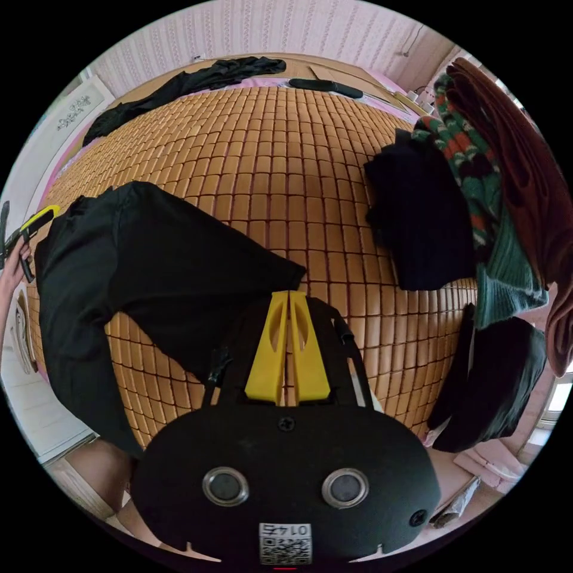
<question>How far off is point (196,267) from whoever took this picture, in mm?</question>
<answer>192 mm</answer>
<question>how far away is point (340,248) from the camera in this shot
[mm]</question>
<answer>211 mm</answer>
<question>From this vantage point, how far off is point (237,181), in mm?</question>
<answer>210 mm</answer>
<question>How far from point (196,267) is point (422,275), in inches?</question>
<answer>11.3 in</answer>
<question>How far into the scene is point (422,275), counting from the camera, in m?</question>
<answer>0.172 m</answer>
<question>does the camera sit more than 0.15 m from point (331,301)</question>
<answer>yep</answer>
